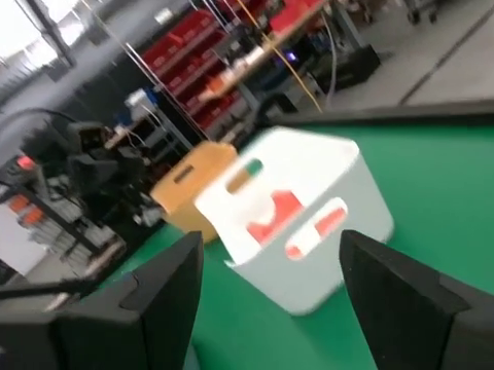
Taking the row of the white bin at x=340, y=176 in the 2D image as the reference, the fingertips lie below it.
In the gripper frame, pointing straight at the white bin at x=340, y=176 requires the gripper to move down.
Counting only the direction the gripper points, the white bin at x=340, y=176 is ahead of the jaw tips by 13.1 cm.
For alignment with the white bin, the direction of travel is right.
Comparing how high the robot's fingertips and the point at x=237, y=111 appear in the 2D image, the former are lower.
